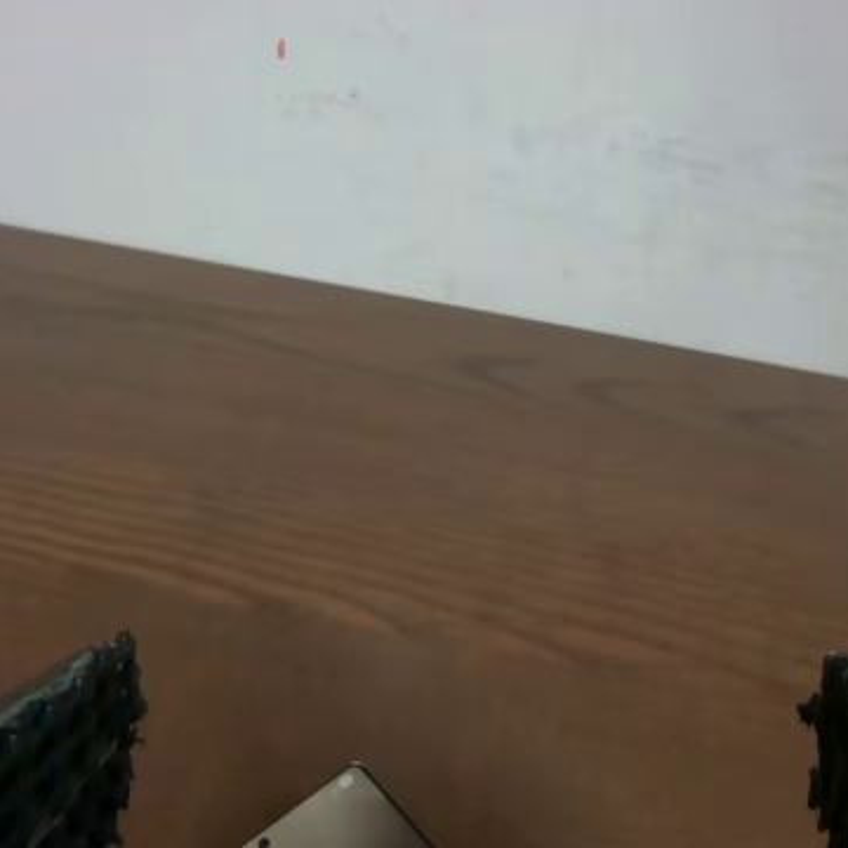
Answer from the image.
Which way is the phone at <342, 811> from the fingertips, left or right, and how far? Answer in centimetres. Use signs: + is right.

-4.7

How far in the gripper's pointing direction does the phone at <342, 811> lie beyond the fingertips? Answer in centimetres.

9.1

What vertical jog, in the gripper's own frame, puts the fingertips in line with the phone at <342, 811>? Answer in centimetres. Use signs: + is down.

14.3

